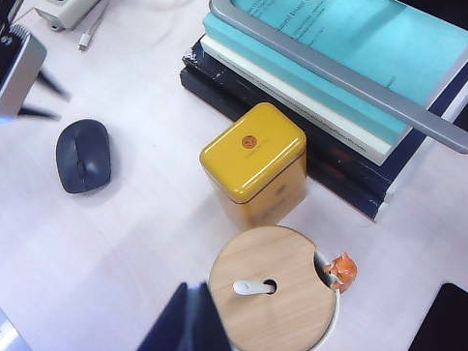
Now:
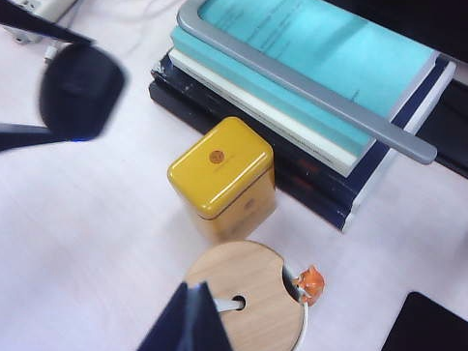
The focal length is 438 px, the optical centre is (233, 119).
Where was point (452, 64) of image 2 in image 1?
out of view
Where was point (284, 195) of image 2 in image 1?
[315, 183]
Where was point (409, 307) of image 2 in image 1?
[442, 298]
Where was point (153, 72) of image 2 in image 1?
[184, 58]
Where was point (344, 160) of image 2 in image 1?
[378, 149]
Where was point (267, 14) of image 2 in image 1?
[300, 0]
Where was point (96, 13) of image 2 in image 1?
[128, 0]
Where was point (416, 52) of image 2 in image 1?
[455, 39]
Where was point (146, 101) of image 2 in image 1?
[177, 87]
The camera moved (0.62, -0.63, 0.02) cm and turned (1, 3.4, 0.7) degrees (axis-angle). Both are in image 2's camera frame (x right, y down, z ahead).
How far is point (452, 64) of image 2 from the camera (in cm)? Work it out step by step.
In image 1: out of view, so can't triangulate
Depth ~ 50.2 cm
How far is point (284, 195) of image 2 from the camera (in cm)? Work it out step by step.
In image 1: (315, 183)
Lens distortion: small
Corrected for the turn = (315, 183) rotated by (-1, -3.4, -0.7) degrees = (289, 189)
Shift in y = 189 - 195 = -6 px, too small to triangulate
Depth ~ 49.2 cm
